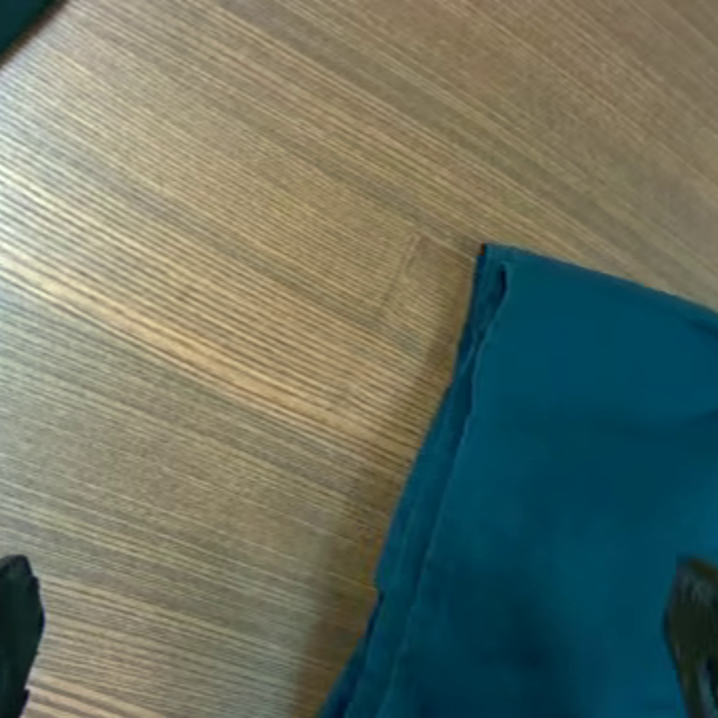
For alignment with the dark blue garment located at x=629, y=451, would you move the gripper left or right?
right

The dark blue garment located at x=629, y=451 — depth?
32.1 cm

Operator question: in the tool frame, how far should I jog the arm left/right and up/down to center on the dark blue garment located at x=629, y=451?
right: 13.5 cm, then down: 11.0 cm

